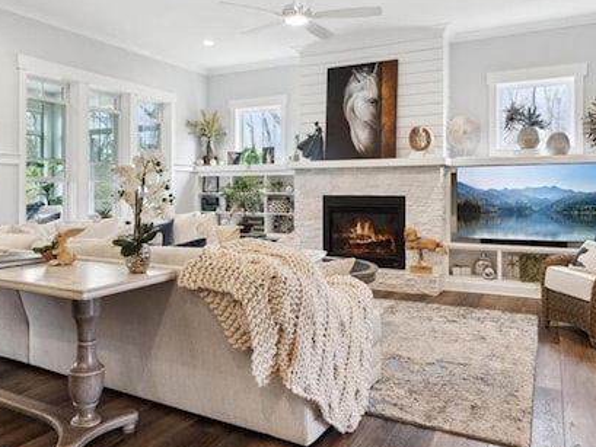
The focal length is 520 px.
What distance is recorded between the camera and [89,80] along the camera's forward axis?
563 centimetres

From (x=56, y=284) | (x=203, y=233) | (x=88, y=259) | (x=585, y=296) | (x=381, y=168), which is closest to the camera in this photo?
(x=56, y=284)

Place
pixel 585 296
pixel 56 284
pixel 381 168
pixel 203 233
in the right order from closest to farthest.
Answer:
1. pixel 56 284
2. pixel 585 296
3. pixel 203 233
4. pixel 381 168

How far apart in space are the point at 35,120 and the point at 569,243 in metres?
5.64

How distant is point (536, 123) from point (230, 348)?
15.7ft

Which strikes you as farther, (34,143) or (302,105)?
(302,105)

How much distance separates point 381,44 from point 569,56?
196cm

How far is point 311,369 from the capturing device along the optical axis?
86.5 inches

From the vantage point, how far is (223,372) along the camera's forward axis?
7.89 ft

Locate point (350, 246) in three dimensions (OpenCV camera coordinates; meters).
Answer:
(0.61, 0.27, 6.19)

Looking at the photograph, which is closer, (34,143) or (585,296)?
(585,296)

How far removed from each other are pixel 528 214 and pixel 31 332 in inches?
187

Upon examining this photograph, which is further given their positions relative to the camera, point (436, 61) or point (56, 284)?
point (436, 61)

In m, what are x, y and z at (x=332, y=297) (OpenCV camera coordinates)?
(0.15, 0.34, 2.39)

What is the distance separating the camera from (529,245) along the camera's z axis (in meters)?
5.56

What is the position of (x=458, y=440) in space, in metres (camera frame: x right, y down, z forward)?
(0.70, 0.96, 2.41)

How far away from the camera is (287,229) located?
695cm

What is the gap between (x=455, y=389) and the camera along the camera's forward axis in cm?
298

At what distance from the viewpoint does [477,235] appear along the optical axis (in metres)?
5.79

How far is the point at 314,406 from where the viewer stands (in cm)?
231

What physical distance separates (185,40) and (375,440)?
5.11 m

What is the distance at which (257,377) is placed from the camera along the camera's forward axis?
2097 millimetres

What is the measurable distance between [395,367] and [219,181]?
4.81 m
